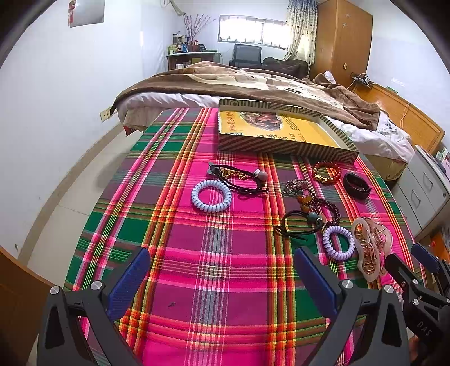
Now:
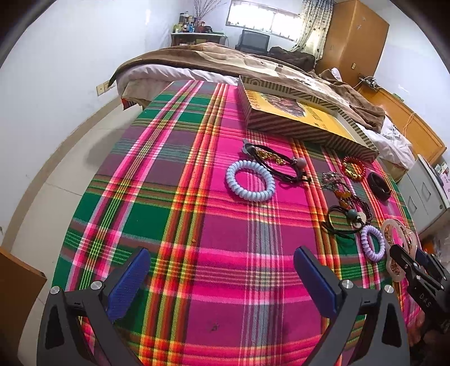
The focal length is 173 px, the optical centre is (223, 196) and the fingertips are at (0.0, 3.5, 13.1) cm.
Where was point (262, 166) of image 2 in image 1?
[223, 183]
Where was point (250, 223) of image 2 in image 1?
[206, 229]
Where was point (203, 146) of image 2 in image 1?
[178, 171]
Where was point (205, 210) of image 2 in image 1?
[173, 220]
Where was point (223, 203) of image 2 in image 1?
[188, 215]
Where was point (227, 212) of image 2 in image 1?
[189, 221]
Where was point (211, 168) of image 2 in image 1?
[182, 189]
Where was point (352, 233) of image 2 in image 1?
[306, 234]
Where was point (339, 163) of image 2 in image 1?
[310, 170]
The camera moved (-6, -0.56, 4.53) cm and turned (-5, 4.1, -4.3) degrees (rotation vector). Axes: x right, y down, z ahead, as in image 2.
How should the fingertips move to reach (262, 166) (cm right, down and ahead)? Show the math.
In image 1: (223, 183)
Lens distortion: small
Corrected for the turn = (223, 183) rotated by (5, -4.1, 4.3) degrees = (212, 167)
Disparity in x = 212 - 262 = -50 px
Pixels from centre = 212 - 223 = -11 px
Depth = (focal length * move right - pixels from centre * move ahead) / disparity = (173 * (-6) - (-11) * 4.53) / (-50) = (-1038 - (-49.83)) / (-50) = -988.17 / (-50) = 19.8 cm
Right of the camera ≈ 4.6 cm
Down from the camera ≈ -3.6 cm
From the fingertips = (right, down, depth) - fingertips = (4.6, -3.6, 19.8) - (0.0, 3.5, 13.1) = (4.6, -7.1, 6.7) cm
Between the fingers? no
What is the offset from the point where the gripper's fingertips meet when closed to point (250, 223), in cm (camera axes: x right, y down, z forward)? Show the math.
In image 1: (206, 229)
Lens distortion: small
Corrected for the turn = (206, 229) rotated by (5, -4.1, 4.3) degrees = (192, 212)
Disparity in x = 192 - 250 = -58 px
Pixels from centre = 192 - 223 = -31 px
Depth = (focal length * move right - pixels from centre * move ahead) / disparity = (173 * (-6) - (-31) * 4.53) / (-58) = (-1038 - (-140.43)) / (-58) = -897.57 / (-58) = 15.5 cm
Right of the camera = (x - centre x) * depth / focal length = (250 - 223) * 15.5 / 173 = 2.4 cm
Down from the camera = (y - centre y) * depth / focal length = (223 - 196) * 15.5 / 173 = 2.4 cm
From the fingertips = (right, down, depth) - fingertips = (2.4, 2.4, 15.5) - (0.0, 3.5, 13.1) = (2.4, -1.1, 2.4) cm
Between the fingers? no
